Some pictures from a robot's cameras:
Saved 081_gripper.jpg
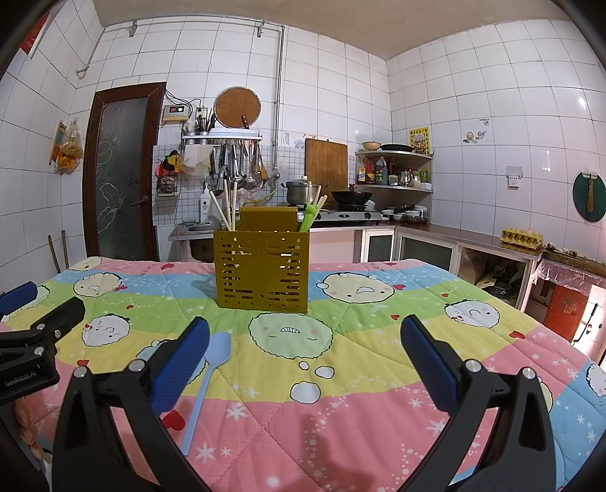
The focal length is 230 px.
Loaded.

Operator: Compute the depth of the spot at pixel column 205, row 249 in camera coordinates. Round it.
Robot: 1.22 metres
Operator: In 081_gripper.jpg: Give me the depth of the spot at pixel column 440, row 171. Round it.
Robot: 1.79 metres
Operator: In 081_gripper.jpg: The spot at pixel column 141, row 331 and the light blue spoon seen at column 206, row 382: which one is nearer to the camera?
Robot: the light blue spoon seen at column 206, row 382
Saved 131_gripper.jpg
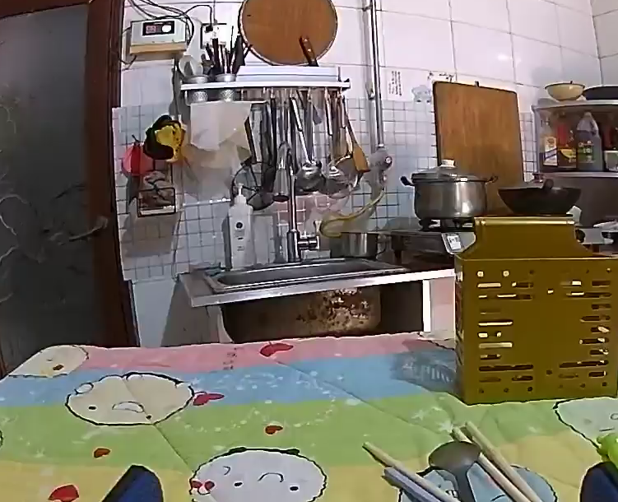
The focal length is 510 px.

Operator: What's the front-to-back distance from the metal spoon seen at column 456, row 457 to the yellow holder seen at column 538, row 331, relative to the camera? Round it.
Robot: 0.09 metres
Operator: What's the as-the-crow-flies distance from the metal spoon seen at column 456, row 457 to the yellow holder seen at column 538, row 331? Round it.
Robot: 0.15 metres
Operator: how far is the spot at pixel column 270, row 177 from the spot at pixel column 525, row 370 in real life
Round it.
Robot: 1.41 metres
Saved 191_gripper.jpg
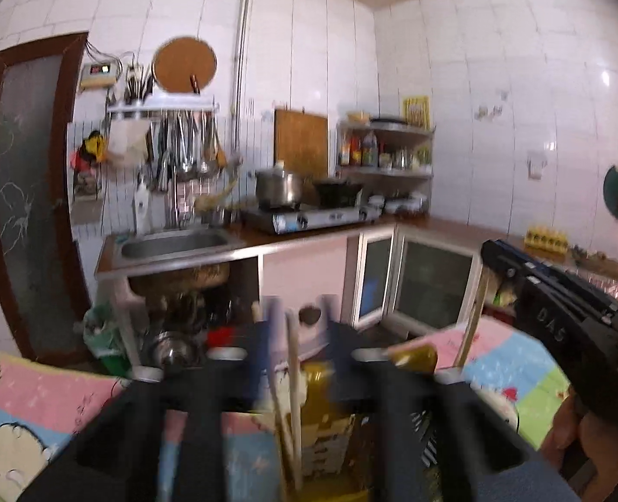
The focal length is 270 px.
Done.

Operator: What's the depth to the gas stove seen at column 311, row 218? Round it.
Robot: 1.23 metres
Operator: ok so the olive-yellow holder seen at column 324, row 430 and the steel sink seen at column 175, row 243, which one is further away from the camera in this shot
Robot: the steel sink
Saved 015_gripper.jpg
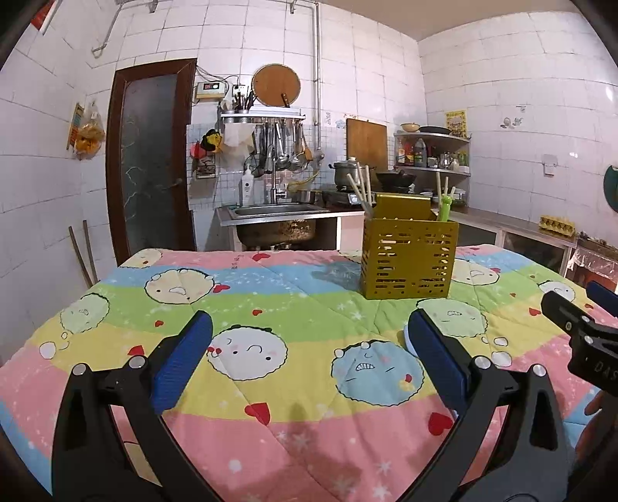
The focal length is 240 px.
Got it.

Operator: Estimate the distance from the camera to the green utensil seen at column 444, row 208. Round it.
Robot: 0.37 metres
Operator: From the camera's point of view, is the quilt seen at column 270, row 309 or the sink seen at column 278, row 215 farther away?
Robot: the sink
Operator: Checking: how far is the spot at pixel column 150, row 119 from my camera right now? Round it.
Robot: 1.20 metres
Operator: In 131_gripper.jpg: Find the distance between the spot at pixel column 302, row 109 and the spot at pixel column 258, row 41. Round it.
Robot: 0.31 metres
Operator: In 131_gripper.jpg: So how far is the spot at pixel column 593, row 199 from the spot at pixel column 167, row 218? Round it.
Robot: 1.91 metres
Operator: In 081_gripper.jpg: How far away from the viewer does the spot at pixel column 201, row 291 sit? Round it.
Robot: 0.41 metres
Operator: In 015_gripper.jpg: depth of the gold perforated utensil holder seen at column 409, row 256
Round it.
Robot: 0.35 metres
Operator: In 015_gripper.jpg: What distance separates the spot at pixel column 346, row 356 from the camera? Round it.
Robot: 0.24 metres
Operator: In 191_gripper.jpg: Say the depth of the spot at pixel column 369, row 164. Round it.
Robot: 1.84 metres
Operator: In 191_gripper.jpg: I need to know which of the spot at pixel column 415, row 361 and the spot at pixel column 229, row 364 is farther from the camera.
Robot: the spot at pixel column 415, row 361
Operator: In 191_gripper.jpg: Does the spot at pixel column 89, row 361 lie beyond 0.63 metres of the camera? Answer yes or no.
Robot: yes
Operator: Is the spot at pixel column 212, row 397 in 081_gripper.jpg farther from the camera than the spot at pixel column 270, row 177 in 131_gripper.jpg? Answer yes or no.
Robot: no
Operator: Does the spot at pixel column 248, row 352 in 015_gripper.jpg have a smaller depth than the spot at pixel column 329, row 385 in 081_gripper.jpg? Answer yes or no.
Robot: no
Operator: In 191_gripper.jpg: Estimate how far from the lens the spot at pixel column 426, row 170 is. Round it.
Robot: 1.79 metres
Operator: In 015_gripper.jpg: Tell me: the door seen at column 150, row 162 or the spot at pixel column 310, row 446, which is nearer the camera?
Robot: the spot at pixel column 310, row 446
